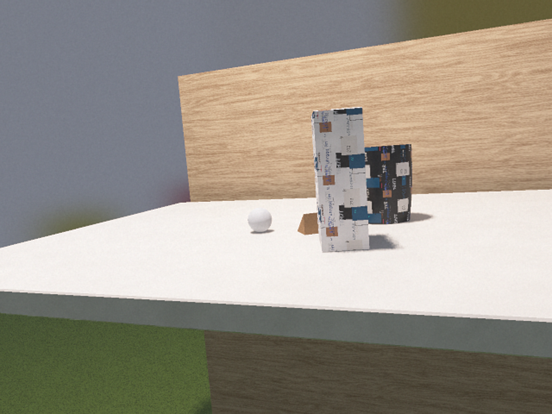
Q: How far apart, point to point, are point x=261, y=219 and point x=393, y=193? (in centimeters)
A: Approximately 21 cm.
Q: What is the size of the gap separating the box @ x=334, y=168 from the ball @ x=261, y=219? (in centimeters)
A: Approximately 11 cm.
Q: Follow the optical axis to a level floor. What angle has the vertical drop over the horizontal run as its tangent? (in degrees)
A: Approximately 7°.
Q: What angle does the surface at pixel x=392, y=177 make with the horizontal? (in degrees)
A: Approximately 88°.
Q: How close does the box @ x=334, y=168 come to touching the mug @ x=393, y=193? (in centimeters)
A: Approximately 8 cm.
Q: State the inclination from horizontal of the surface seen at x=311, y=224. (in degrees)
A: Approximately 90°.
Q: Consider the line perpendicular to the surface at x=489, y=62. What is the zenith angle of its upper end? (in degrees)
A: Approximately 90°.
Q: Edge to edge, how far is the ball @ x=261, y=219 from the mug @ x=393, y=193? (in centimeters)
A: Approximately 14 cm.
